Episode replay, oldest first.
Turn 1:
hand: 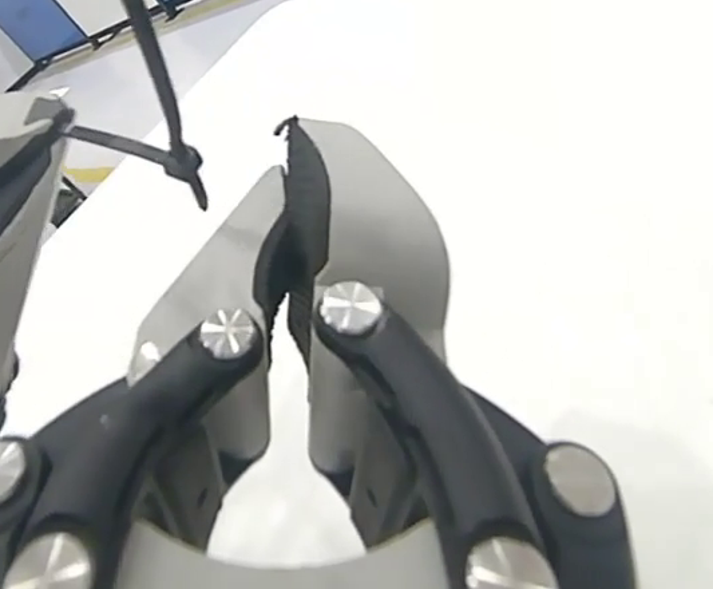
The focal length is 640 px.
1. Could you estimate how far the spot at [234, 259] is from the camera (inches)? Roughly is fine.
4 inches.
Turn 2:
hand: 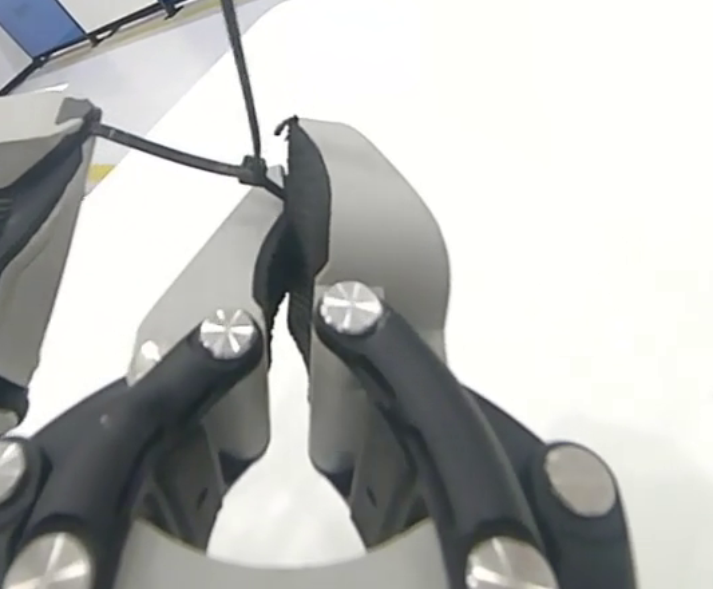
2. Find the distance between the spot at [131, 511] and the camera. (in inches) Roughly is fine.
3 inches.
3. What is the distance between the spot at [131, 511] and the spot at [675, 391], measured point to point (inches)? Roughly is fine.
7 inches.
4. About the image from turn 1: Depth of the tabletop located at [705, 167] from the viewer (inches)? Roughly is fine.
9 inches.
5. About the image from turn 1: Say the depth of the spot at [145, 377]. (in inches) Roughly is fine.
3 inches.
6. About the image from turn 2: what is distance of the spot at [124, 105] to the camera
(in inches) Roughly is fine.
111 inches.
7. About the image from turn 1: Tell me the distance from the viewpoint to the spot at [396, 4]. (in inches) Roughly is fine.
19 inches.
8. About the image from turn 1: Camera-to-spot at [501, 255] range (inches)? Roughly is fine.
10 inches.
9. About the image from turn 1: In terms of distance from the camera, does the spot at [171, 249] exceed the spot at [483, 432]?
Yes.
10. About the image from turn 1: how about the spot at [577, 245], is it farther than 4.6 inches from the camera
Yes.
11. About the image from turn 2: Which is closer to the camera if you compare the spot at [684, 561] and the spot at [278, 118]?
The spot at [684, 561].
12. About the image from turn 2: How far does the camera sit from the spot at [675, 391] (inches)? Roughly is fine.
8 inches.
